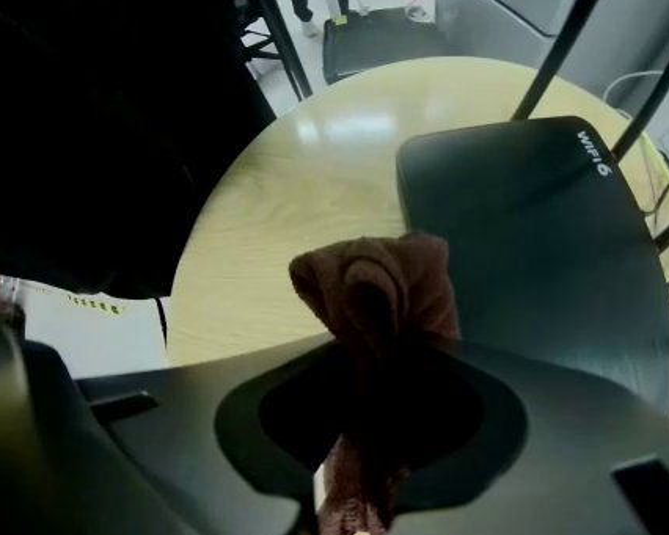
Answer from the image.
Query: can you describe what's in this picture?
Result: a gripper holds a reddish-brown cloth over a round, light wood table with a black wifi 6 router on it, with a dark chair and some grey furniture in the background.
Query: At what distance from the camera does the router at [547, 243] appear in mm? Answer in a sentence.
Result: I'd estimate 103mm.
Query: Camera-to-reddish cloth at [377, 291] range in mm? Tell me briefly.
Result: Estimated at 93mm.
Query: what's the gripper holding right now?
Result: a reddish-brown cloth
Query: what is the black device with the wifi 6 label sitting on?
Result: the black device is on the round wooden table.
